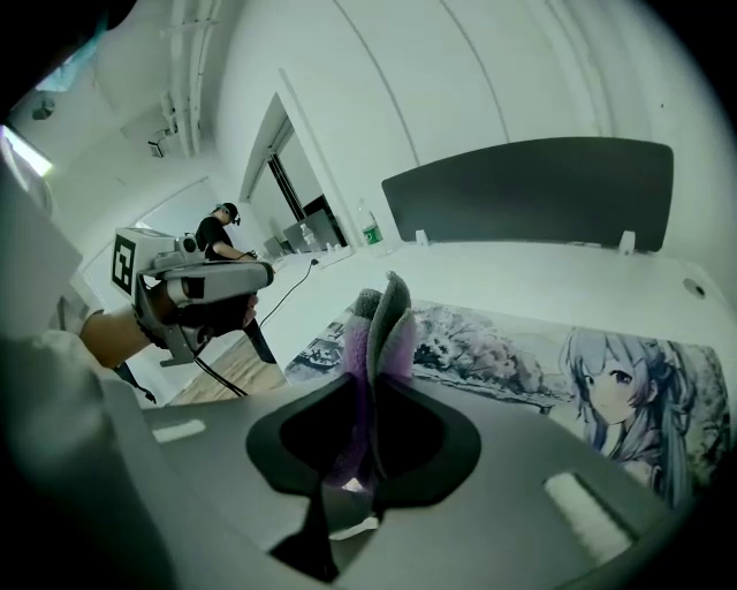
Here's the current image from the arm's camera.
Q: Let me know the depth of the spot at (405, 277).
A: 47.6 cm from the camera.
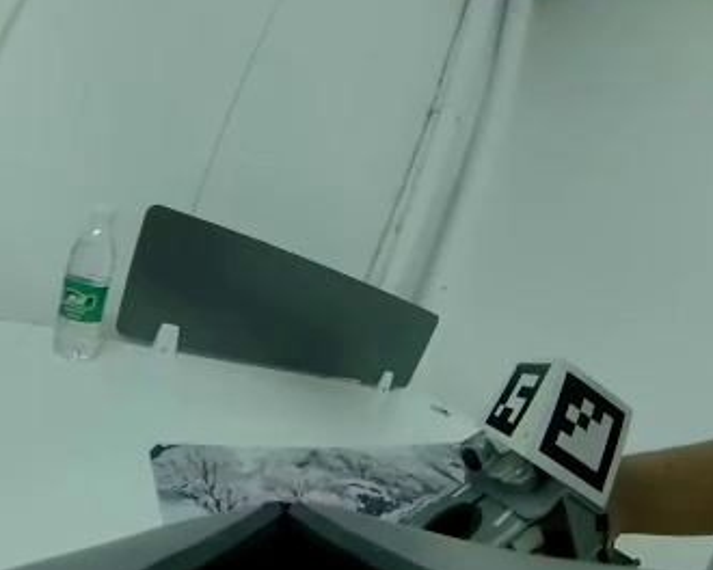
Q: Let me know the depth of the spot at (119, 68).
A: 46.9 cm from the camera.
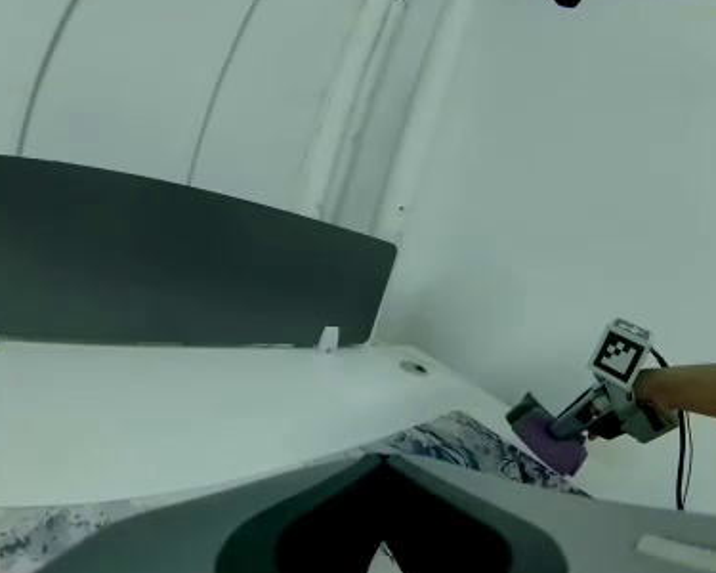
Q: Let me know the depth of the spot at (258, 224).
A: 44.1 cm from the camera.
